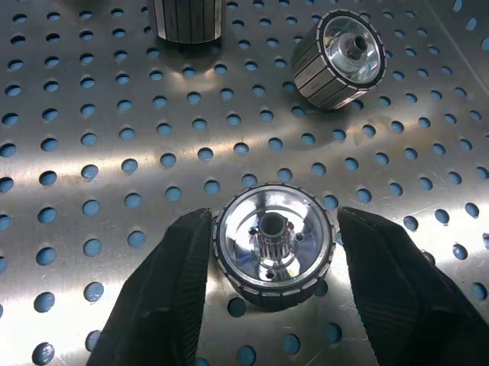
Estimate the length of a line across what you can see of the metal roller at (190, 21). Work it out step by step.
Physical size ≈ 4.0 cm
Opposite edges: (150, 21), (221, 21)
Apparent size = 221 − 150 = 71 px
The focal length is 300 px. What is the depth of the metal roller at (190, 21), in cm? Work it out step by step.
Distance = focal length × physical size ÷ apparent size = 300 × 4.0 ÷ 71 = 16.9 cm
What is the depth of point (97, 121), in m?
0.148
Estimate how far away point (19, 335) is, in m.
0.106
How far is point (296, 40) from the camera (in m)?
0.191
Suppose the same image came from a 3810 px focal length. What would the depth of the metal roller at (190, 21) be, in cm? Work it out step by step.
Distance = focal length × physical size ÷ apparent size = 3810 × 4.0 ÷ 71 = 214.6 cm
